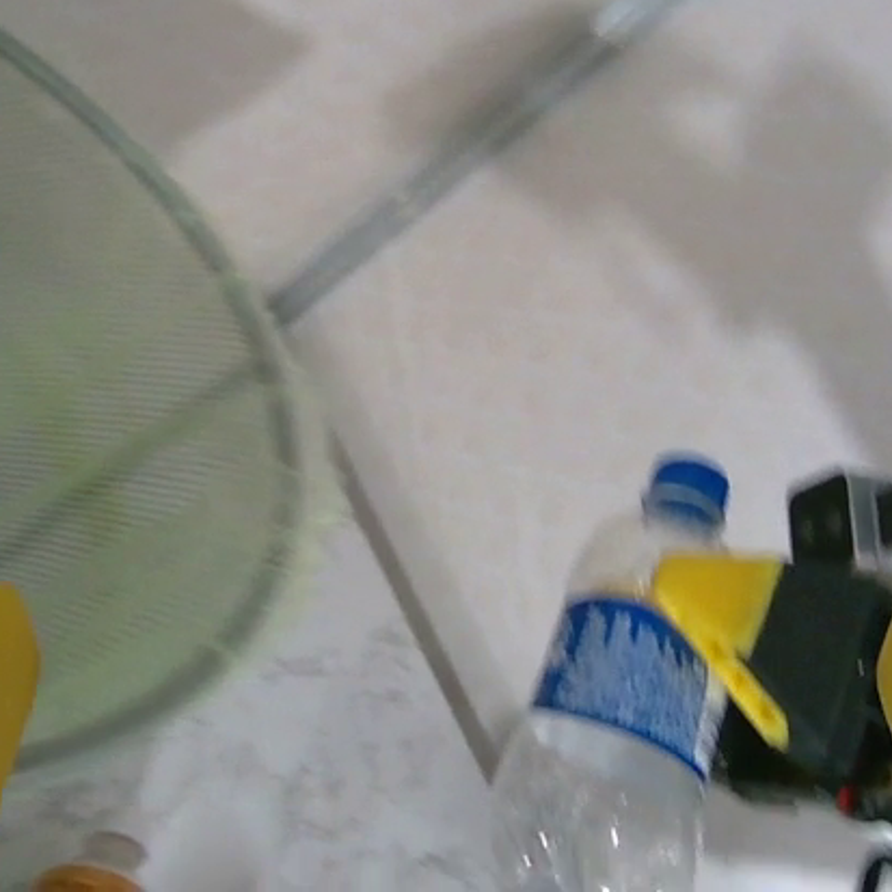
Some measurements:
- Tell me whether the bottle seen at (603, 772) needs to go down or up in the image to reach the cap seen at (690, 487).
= up
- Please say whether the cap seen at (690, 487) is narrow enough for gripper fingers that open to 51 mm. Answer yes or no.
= yes
